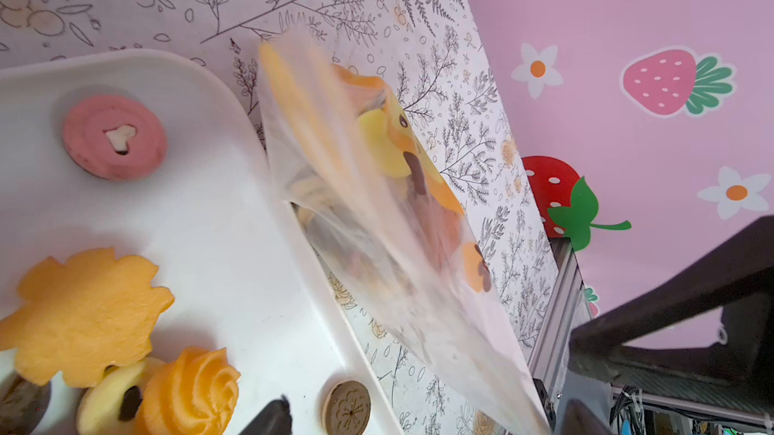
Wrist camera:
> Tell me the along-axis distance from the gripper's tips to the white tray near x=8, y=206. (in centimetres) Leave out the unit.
4.6
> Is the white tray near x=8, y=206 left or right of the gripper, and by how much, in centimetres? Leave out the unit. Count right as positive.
-13.8
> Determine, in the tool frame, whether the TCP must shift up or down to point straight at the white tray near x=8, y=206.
up
